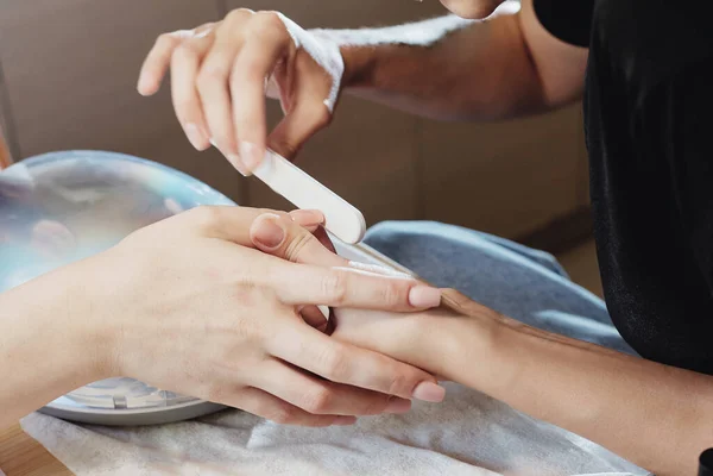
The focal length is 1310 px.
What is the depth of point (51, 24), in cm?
89.1
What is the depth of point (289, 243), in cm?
60.0
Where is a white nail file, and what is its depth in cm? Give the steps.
Position in the image: (311, 196)
Opposite edges: (263, 161), (363, 233)
Apparent size = √((363 - 263)² + (233 - 161)²) = 123 px
Real size ≈ 5.8 cm
Distance from the camera = focal length × real size / apparent size = 1310 × 5.8 / 123 = 61.8 cm
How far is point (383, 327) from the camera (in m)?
0.600
